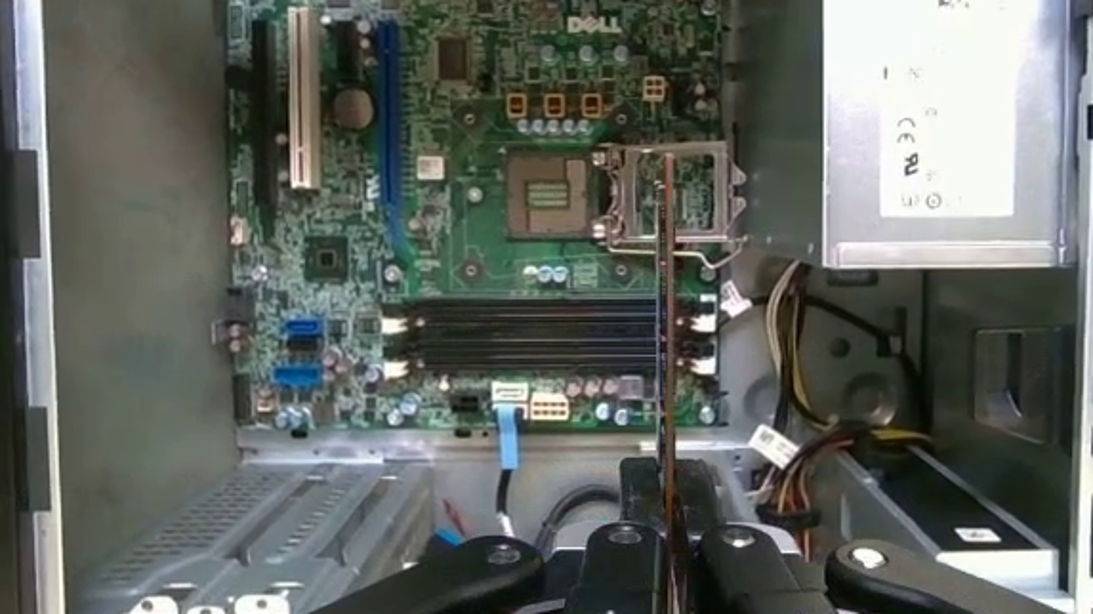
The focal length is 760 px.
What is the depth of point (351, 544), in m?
0.294
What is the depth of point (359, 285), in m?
0.375
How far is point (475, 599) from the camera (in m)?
0.098
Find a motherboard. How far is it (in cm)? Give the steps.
Location: (451, 138)
Endpoints: (232, 184), (737, 199)
Size in the image = sqrt((737 - 232)^2 + (199 - 184)^2) = 505 px
Actual size: about 24.7 cm
Distance = focal length * actual size / size in the image = 760 * 24.7 / 505 = 37.2 cm
